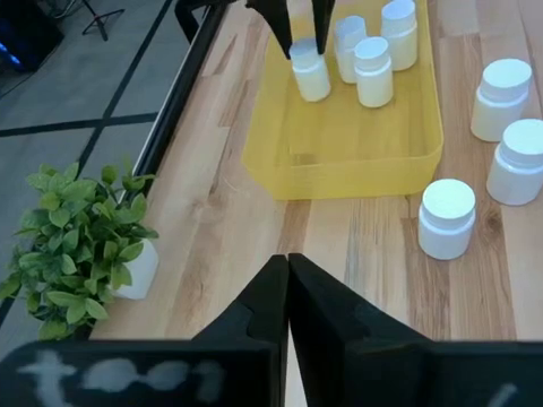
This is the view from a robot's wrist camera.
Would you be wrong to say the bottle at x=501, y=94 is in neither the centre nor the right of the picture?
A: no
B: yes

B

Which way should the bottle at x=501, y=94 slide to get farther from the centre of the photo, right or left?
A: left
B: right

B

